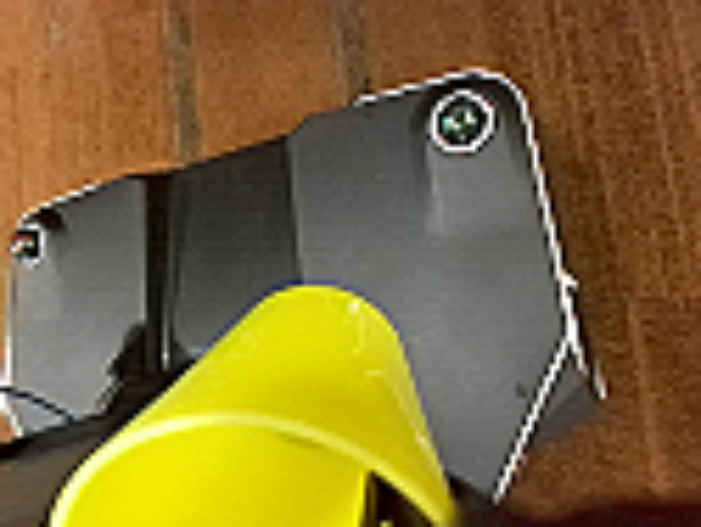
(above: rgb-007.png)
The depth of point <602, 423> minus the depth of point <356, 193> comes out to 174 millimeters.
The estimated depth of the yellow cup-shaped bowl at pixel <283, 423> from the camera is 91 millimeters.
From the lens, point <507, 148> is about 419 millimeters away.
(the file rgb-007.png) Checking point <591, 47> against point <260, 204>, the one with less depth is point <260, 204>.
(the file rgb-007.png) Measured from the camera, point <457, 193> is 428 millimeters away.
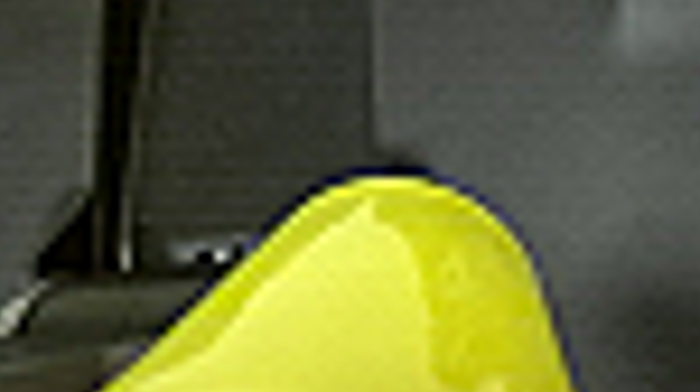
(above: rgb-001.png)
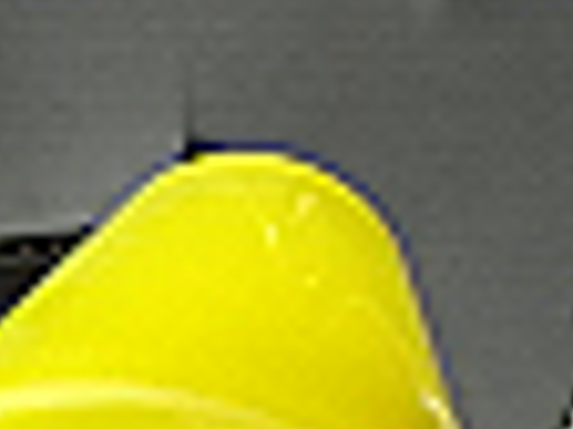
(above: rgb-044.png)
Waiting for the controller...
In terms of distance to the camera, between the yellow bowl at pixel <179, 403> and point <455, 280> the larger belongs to point <455, 280>.
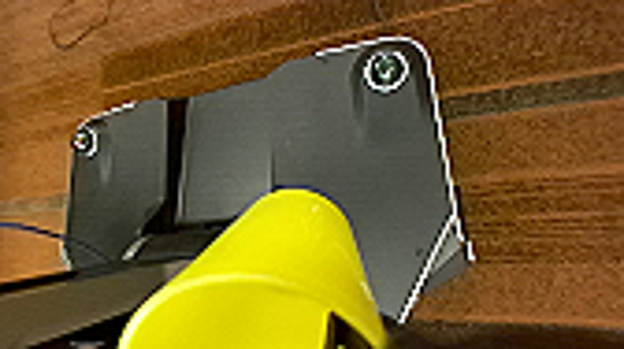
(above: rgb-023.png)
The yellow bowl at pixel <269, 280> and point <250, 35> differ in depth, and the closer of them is the yellow bowl at pixel <269, 280>.
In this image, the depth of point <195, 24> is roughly 884 millimeters.
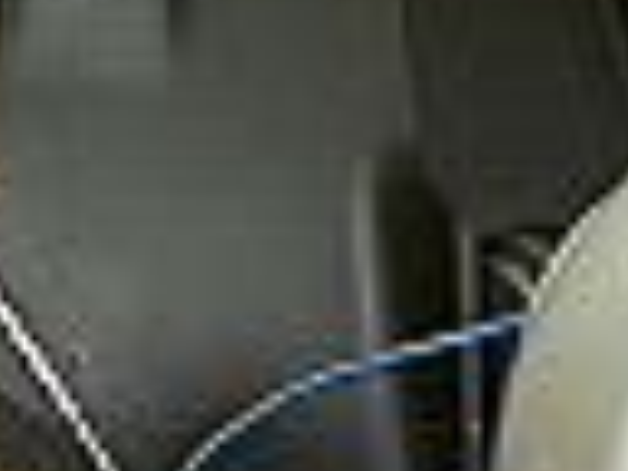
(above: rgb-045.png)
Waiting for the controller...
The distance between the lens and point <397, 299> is 453 millimeters.
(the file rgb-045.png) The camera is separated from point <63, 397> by 406 millimeters.
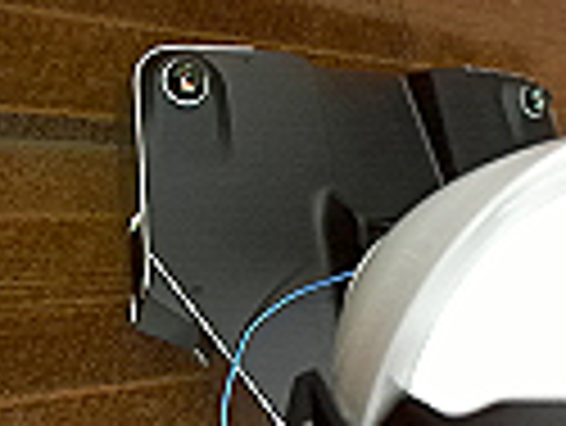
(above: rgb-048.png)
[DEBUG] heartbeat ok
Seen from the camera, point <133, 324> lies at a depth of 667 millimeters.
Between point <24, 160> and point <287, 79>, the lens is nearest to point <287, 79>.
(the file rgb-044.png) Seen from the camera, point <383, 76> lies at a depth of 434 millimeters.
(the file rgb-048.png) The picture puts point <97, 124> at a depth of 694 millimeters.
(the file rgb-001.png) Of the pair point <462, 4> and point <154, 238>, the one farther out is point <154, 238>.
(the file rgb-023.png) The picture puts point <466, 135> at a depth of 638 millimeters.
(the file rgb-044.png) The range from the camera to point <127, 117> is 524 millimeters.
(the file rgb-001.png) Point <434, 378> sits 101 millimeters from the camera.
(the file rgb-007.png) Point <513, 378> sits 394 millimeters from the camera.
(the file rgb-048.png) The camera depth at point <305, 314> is 446 millimeters.
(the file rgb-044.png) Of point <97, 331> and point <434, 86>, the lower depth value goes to point <97, 331>.
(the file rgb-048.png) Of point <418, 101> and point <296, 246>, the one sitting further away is point <418, 101>.
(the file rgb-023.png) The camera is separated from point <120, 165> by 590 millimeters.
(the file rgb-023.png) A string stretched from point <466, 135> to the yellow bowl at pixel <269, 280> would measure 639 millimeters.
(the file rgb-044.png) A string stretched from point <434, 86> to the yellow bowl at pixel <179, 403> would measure 351 millimeters.
